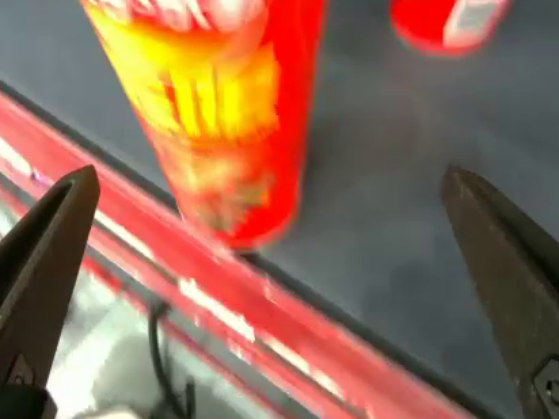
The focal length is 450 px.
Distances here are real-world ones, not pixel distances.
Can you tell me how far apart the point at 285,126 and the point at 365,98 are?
153 mm

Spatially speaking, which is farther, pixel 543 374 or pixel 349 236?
pixel 349 236

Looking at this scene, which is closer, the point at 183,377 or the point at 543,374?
the point at 543,374

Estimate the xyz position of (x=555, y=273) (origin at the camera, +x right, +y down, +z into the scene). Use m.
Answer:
(0.053, 0.012, 0.092)

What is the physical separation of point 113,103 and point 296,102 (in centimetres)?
18.4

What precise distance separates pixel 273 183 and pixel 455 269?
11.8 centimetres

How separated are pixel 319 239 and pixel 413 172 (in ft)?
0.220

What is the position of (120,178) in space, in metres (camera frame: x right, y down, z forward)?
(-0.096, -0.019, 0.259)

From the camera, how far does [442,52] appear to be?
0.294 metres

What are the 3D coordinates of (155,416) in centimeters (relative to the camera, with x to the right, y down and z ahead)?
(-29.4, 48.9, 103.8)

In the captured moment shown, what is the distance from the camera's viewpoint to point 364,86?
0.284m

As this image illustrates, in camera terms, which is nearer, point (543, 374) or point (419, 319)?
point (543, 374)

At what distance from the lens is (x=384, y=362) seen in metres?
0.222

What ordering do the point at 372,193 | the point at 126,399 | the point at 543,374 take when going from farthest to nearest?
the point at 126,399 > the point at 372,193 > the point at 543,374

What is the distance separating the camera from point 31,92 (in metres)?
0.279

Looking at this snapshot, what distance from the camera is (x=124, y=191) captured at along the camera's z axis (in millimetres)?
258

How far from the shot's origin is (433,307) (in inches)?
8.96

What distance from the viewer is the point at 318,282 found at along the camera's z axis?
23.1cm

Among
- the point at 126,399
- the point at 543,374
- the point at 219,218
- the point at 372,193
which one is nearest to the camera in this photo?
the point at 543,374

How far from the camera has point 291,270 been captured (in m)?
0.233

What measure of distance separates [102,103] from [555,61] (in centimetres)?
28.8

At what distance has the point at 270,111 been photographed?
0.420 feet

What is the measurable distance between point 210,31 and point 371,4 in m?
0.258
